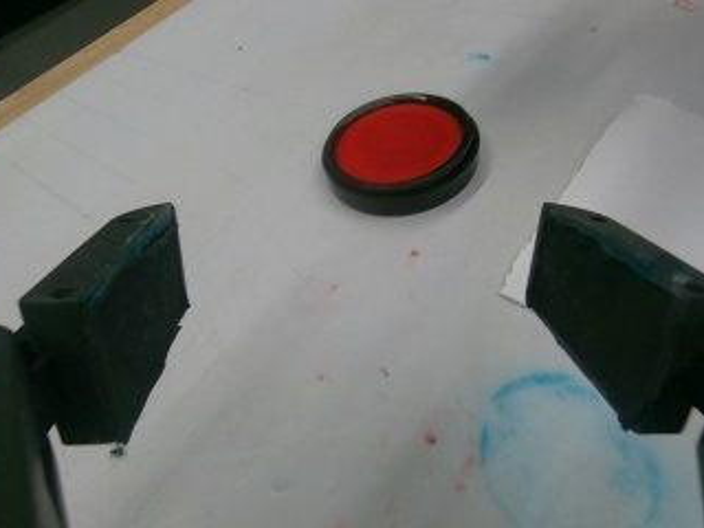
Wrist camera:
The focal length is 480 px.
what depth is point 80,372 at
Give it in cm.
Close to 7.0 centimetres.

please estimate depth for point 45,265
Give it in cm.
Somewhere near 22.6 centimetres.

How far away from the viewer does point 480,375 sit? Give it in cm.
Somewhere near 15.4 centimetres.

